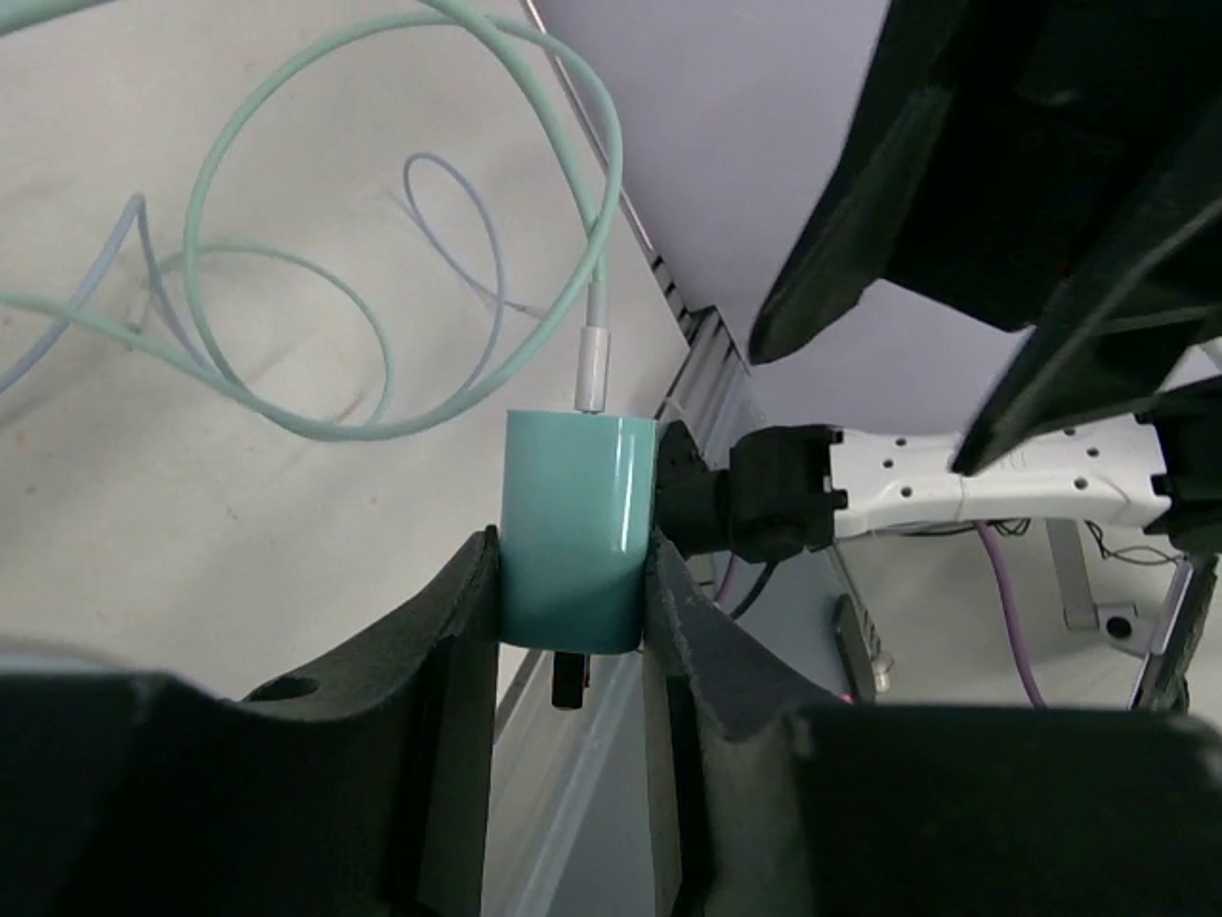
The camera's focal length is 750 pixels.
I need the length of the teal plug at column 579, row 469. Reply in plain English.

The longest visible dimension of the teal plug at column 579, row 469 is 0.041m.

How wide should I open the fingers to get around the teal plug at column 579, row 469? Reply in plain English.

The span of the teal plug at column 579, row 469 from edge to edge is 0.026m.

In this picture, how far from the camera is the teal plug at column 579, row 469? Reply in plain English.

The camera's distance to the teal plug at column 579, row 469 comes out to 0.129m.

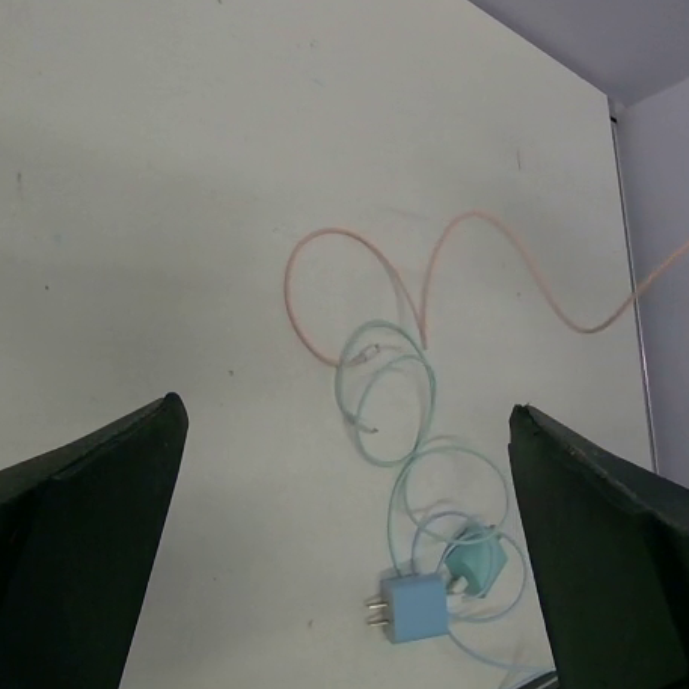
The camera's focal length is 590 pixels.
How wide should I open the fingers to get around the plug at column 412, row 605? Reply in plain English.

The span of the plug at column 412, row 605 from edge to edge is 0.050m.

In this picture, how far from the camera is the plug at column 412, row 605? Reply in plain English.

The camera's distance to the plug at column 412, row 605 comes out to 0.427m.

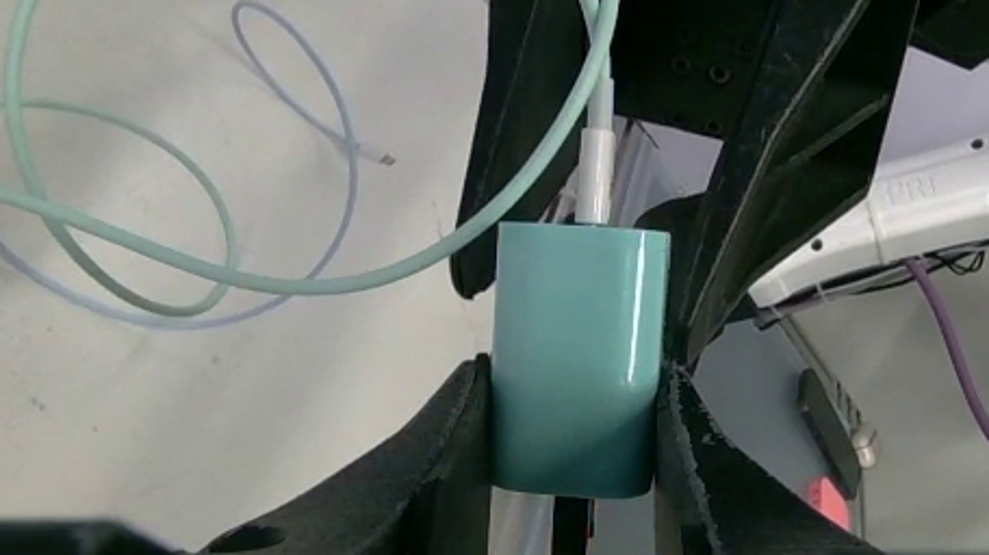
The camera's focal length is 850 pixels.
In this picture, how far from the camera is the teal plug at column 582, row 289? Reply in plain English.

The camera's distance to the teal plug at column 582, row 289 comes out to 0.130m.

